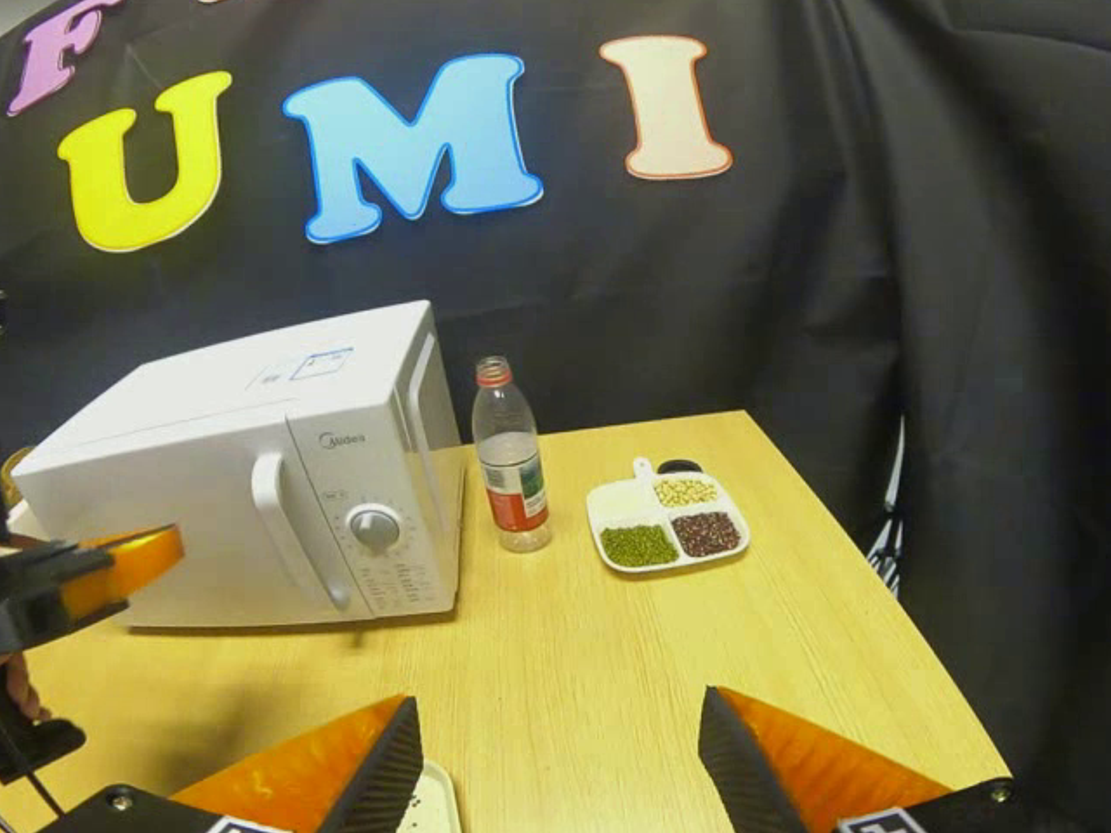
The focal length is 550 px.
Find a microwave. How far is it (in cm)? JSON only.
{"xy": [268, 441], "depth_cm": 37.4}
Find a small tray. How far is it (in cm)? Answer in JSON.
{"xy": [624, 502], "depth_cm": 60.3}
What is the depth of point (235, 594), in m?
0.449
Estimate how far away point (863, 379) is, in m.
0.739
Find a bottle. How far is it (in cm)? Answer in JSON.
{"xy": [507, 450], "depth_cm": 51.1}
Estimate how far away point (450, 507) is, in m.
0.542
